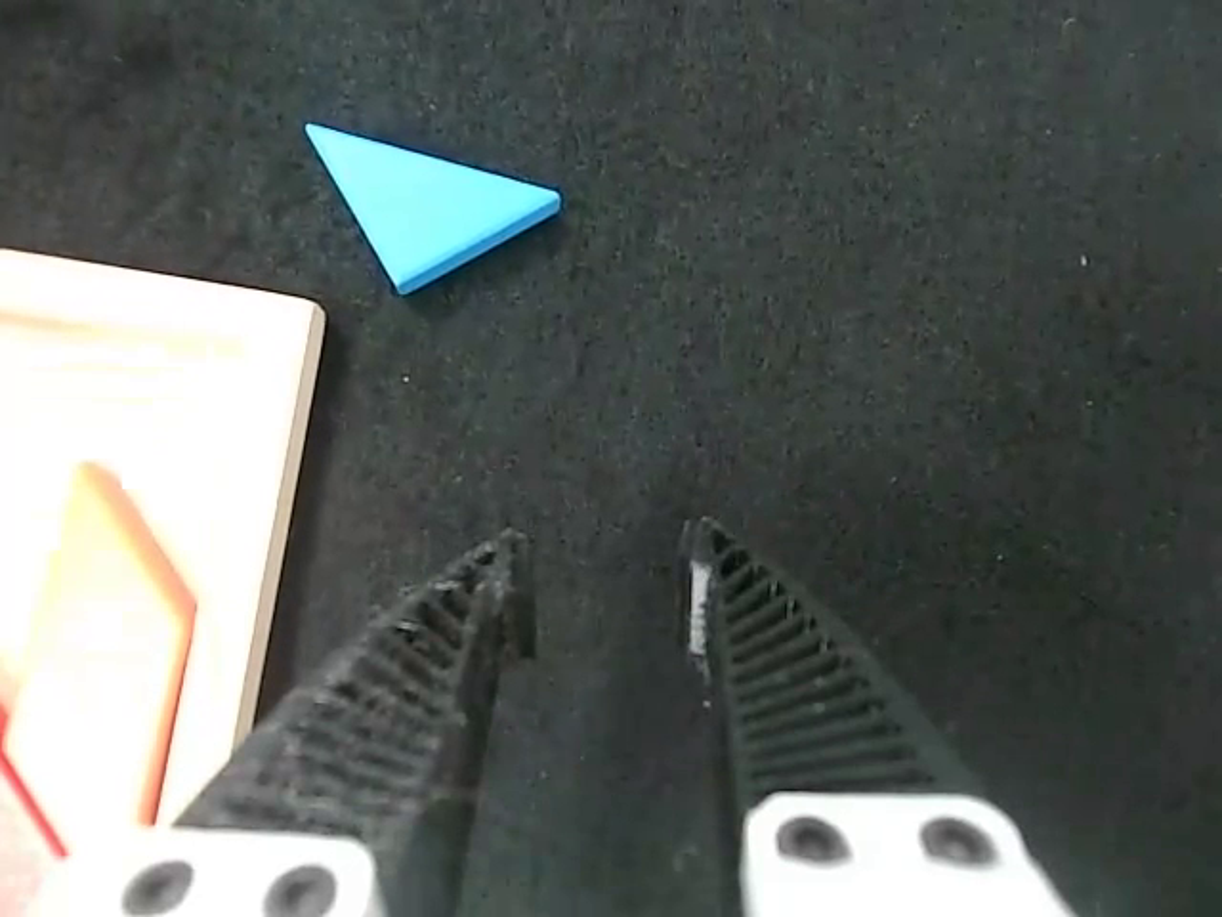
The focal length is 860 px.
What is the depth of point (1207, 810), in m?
0.161
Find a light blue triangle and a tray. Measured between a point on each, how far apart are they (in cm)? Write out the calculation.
Light blue triangle: pixel (430, 209), depth ~ 15.7 cm
Tray: pixel (289, 480), depth ~ 15.6 cm
Gap across the image ~ 5.5 cm
Depth gap = 15.7 - 15.6 = 0.1 cm
Straight-line distance = sqrt(gap across the image**2 + depth gap**2) = sqrt(5.5**2 + 0.1**2) = 5.5 cm
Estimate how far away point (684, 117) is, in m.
0.171
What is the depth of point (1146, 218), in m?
0.174
